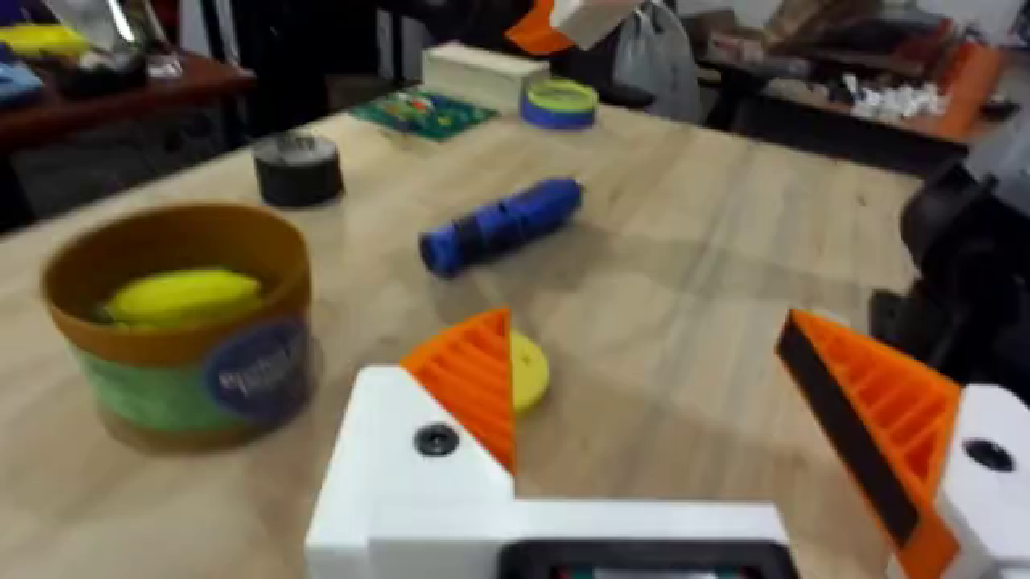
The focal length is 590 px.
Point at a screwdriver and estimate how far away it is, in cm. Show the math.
Pixel: (502, 224)
Opposite edges: (492, 201), (513, 250)
Size in pixels = sqrt((513 - 492)**2 + (250 - 201)**2) = 53 px
Actual size ~ 5.0 cm
Distance = focal length * actual size / size in pixels = 590 * 5.0 / 53 = 55.7 cm
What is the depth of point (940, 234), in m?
0.356
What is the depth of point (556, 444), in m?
0.377
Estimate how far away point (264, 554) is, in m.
0.301
